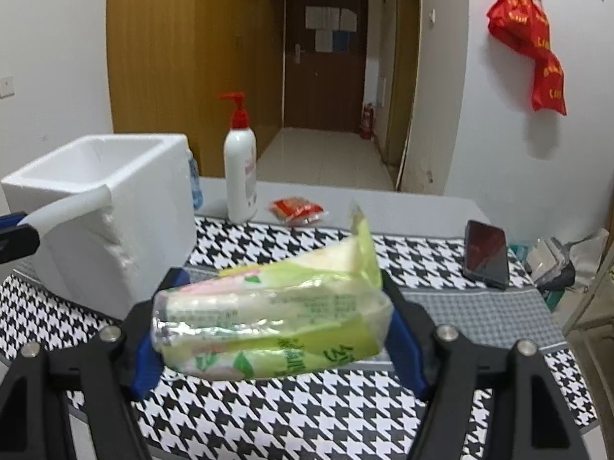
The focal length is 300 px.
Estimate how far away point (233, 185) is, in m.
0.445
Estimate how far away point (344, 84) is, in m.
3.621
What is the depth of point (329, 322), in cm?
7.9
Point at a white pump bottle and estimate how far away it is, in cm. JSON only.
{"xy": [239, 174], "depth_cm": 43.9}
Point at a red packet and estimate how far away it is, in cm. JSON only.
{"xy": [296, 211], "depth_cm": 46.9}
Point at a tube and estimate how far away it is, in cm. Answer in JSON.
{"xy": [64, 211], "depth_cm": 15.4}
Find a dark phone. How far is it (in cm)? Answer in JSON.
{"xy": [486, 252], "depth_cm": 37.1}
